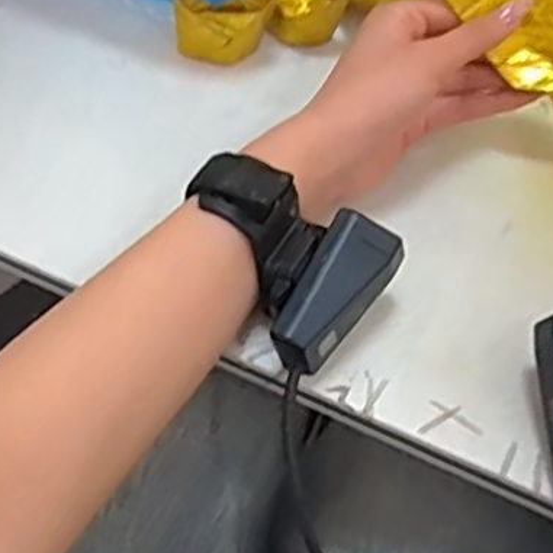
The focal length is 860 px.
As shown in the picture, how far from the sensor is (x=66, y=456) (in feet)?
1.000

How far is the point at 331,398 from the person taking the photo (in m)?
0.388

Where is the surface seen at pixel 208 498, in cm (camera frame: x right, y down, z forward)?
(-3.5, 11.1, 44.2)

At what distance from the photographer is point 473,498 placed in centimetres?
43.1

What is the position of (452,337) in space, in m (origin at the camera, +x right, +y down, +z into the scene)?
(0.079, 0.027, 0.415)

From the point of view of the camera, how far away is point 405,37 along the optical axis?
426 millimetres

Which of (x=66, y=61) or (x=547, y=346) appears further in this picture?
(x=66, y=61)

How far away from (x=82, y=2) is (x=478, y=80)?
0.237 m

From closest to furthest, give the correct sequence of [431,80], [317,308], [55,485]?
[55,485], [317,308], [431,80]

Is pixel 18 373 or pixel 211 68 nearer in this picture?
pixel 18 373

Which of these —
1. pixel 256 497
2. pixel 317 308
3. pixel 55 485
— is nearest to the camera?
pixel 55 485

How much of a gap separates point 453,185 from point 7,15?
278mm

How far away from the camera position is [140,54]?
1.620 ft

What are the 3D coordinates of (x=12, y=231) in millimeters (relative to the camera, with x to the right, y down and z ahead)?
(-131, -22, 414)

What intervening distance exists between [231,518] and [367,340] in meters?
0.124

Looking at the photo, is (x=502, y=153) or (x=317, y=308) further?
(x=502, y=153)

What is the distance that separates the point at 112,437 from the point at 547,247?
244 millimetres

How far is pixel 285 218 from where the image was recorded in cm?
38.3

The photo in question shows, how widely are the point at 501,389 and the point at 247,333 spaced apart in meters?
0.113

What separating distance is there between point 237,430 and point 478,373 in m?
0.121

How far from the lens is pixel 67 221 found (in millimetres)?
420

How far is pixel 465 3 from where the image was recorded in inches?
17.12

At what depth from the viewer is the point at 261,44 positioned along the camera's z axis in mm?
503
